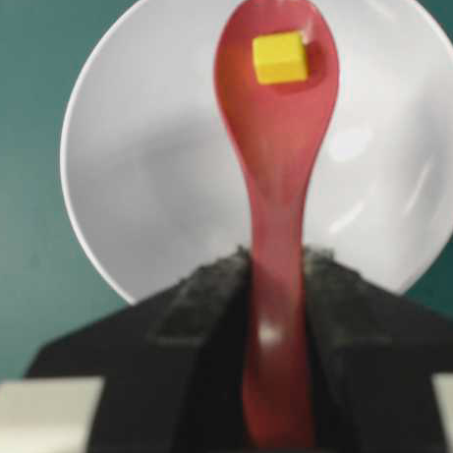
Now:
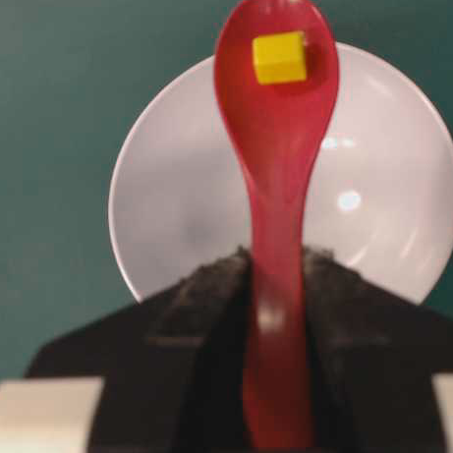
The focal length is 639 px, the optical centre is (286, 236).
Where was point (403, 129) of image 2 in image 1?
[408, 61]
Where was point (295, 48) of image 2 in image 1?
moved
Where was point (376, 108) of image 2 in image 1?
[377, 36]
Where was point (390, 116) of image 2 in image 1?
[393, 46]
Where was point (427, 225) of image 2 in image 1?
[436, 174]
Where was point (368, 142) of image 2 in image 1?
[368, 77]
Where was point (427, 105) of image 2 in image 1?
[438, 32]
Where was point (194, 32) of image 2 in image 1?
out of view
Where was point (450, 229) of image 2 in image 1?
out of view
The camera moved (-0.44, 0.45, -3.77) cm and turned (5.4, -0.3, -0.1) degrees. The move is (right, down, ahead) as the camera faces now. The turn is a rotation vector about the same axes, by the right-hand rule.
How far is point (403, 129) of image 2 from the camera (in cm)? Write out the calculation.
Same point in image 1: (408, 61)
Lens distortion: small
With the camera's turn undone = (408, 61) rotated by (-5.4, 0.3, 0.1) degrees = (409, 124)
Parallax in x = 409 − 403 = 6 px, too small to triangulate
Depth ≈ 30.4 cm
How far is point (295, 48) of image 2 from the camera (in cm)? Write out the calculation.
Same point in image 1: it moved, so can't triangulate
Depth ≈ 16.0 cm
